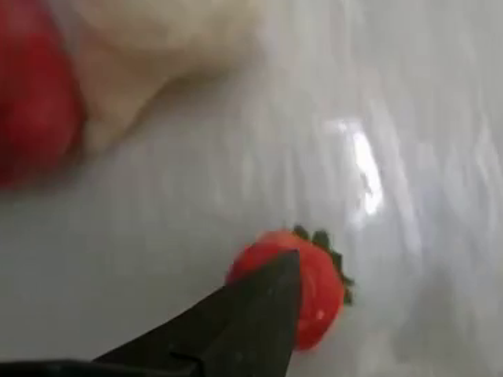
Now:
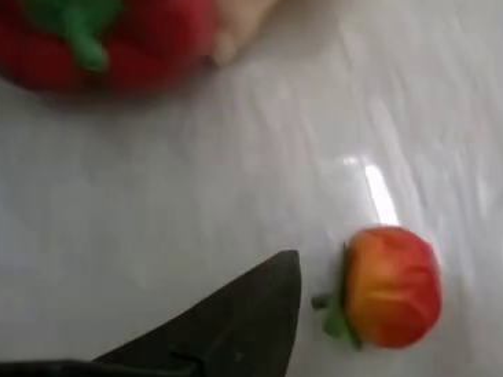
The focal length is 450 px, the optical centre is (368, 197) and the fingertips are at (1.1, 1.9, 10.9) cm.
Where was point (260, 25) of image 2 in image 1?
[136, 117]
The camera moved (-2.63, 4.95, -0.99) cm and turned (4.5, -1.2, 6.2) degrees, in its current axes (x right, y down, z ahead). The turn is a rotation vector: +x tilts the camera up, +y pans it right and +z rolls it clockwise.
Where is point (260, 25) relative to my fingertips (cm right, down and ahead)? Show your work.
Same point in image 1: (136, 117)
Lens distortion: small
Corrected for the turn = (136, 117) rotated by (-4.5, 1.2, -6.2) degrees = (144, 178)
Disparity in y = 178 − 25 = 153 px
Pixels from centre = 178 − 197 = -19 px
Depth = (focal length × move down − pixels from centre × move ahead) / disparity = (450 × 4.95 − (-19) × (-0.99)) / 153 = (2227.5 − 18.81) / 153 = 2208.69 / 153 = 14.4 cm
Right of the camera = (x − centre x) × depth / focal length = (260 − 368) × 14.4 / 450 = -3.5 cm
Down from the camera = (y − centre y) × depth / focal length = (25 − 197) × 14.4 / 450 = -5.5 cm
Offset = (right, down, depth) − fingertips = (-3.5, -5.5, 14.4) − (1.1, 1.9, 10.9) = (-4.6, -7.4, 3.5) cm
Would the fingertips close on that exact spot? no
